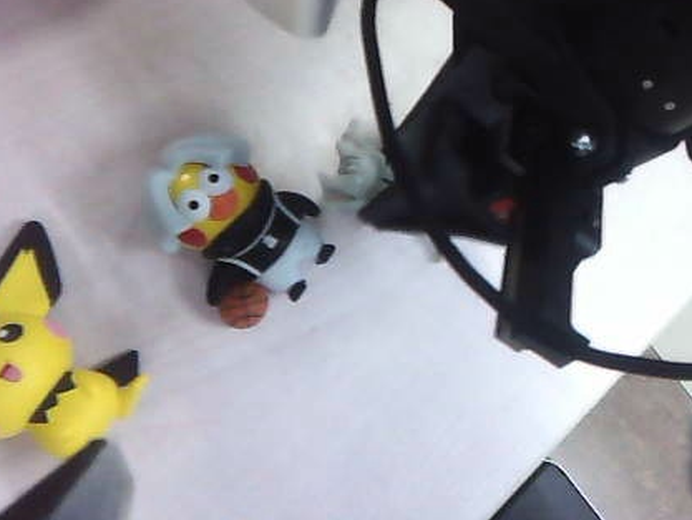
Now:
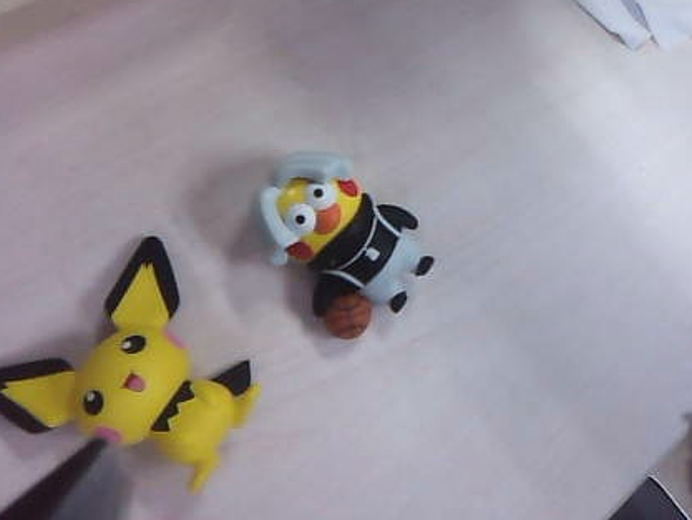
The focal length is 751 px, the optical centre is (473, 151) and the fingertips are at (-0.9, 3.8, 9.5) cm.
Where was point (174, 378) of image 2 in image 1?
[55, 368]
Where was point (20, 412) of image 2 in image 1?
out of view
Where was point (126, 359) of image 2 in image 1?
[2, 349]
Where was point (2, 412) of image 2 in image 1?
out of view
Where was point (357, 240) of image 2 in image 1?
[254, 227]
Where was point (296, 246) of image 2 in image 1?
[189, 233]
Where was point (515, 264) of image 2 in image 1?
[418, 254]
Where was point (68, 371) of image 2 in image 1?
out of view
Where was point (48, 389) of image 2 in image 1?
out of view
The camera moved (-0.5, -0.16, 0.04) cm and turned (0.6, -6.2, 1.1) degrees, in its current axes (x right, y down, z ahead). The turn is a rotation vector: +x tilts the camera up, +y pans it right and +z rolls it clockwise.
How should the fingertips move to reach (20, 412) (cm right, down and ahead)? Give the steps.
In image 1: out of view, so can't triangulate
Depth by eye: about 21.6 cm
Right of the camera = (x - centre x) * depth / focal length = (20 - 473) * 21.6 / 751 = -13.0 cm
Down from the camera = (y - centre y) * depth / focal length = (412 - 151) * 21.6 / 751 = 7.5 cm
From the fingertips = (right, down, depth) - fingertips = (-13.0, 7.5, 21.6) - (-0.9, 3.8, 9.5) = (-12.1, 3.7, 12.1) cm
Would closing now pinch that exact spot? no
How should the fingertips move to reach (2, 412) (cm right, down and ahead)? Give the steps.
In image 1: out of view, so can't triangulate
Depth by eye: about 21.7 cm
Right of the camera = (x - centre x) * depth / focal length = (2 - 473) * 21.7 / 751 = -13.6 cm
Down from the camera = (y - centre y) * depth / focal length = (412 - 151) * 21.7 / 751 = 7.5 cm
From the fingertips = (right, down, depth) - fingertips = (-13.6, 7.5, 21.7) - (-0.9, 3.8, 9.5) = (-12.7, 3.7, 12.2) cm
Would closing now pinch that exact spot? no
